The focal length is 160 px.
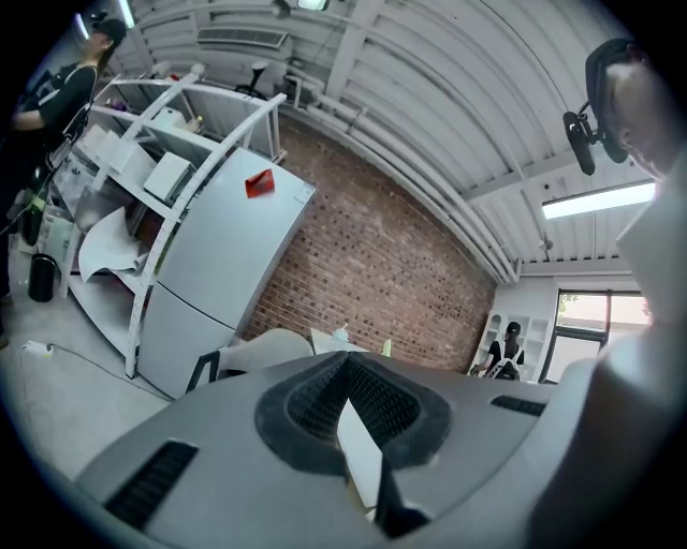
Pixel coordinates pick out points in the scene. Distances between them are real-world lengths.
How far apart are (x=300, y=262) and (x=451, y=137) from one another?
1957 millimetres

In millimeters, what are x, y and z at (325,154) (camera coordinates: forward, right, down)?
(1468, -218, -1229)

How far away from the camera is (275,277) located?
1.315 m

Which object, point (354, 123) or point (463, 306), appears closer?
point (354, 123)

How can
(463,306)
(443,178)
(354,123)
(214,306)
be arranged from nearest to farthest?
(214,306) < (354,123) < (443,178) < (463,306)

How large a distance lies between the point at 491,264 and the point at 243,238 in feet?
10.351

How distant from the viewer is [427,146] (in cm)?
142.1

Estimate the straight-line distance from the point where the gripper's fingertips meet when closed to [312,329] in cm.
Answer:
124.0

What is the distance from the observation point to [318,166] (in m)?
1.441

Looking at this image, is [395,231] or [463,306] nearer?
[395,231]

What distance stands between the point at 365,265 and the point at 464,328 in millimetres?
1947

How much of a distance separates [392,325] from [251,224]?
158.1 centimetres

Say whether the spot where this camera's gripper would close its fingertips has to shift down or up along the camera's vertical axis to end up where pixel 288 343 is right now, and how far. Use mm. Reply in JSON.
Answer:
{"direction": "down", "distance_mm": 304}

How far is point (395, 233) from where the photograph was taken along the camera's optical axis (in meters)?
1.707

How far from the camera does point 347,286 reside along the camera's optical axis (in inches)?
59.87

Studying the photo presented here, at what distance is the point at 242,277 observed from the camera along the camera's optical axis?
703 millimetres

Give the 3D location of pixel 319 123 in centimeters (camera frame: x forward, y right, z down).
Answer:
(136.6, -29.3, -159.8)

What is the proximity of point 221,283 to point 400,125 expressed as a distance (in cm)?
211.9

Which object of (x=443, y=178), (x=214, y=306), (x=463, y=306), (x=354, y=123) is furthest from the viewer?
(x=463, y=306)

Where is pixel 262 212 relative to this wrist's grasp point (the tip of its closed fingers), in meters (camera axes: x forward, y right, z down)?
(0.622, -0.428, -0.353)

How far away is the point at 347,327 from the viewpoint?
1.515 meters

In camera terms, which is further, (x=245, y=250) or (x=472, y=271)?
(x=472, y=271)

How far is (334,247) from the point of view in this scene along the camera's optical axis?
1.485 meters

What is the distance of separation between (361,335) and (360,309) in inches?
10.50

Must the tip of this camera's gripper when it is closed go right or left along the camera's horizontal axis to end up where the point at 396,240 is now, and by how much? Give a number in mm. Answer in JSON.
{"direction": "right", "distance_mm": 534}

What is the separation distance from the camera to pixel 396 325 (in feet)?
5.571

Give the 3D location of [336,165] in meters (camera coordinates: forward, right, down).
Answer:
(1.503, -0.106, -1.111)
